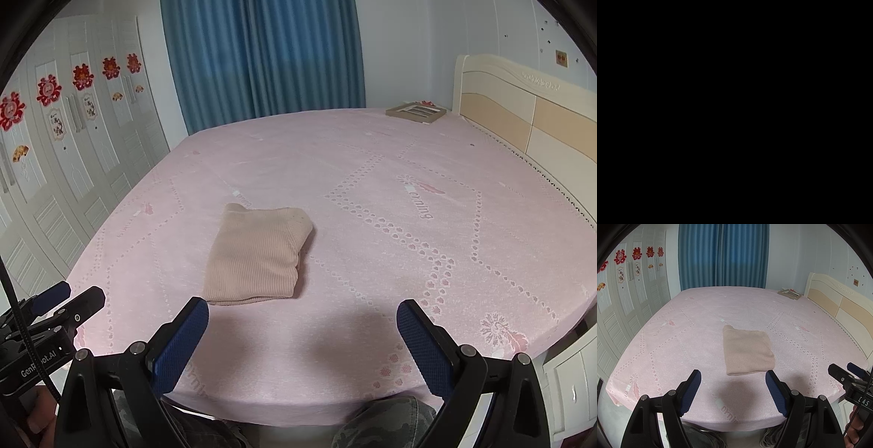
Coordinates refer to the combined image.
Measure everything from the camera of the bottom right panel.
1. Let me know the depth of the pink bedspread seen at 669,344.
Options: 518 mm | 849 mm
518 mm
2. Let me know the depth of point 763,395.
Options: 529 mm | 337 mm | 214 mm
337 mm
3. Let me know the depth of point 750,392.
Options: 345 mm | 165 mm | 239 mm
345 mm
4. Let me know the depth of point 806,308.
Options: 2143 mm | 4313 mm | 529 mm | 1065 mm
1065 mm
5. Let me know the depth of point 730,376.
Options: 255 mm | 396 mm
396 mm
6. Let me know the depth of point 747,336.
Options: 3795 mm | 1985 mm | 543 mm | 1038 mm
543 mm
7. Give the depth of point 740,317 relative to the camera.
Options: 749 mm | 1217 mm
749 mm
8. depth of point 749,300
Options: 1038 mm | 1824 mm
1038 mm
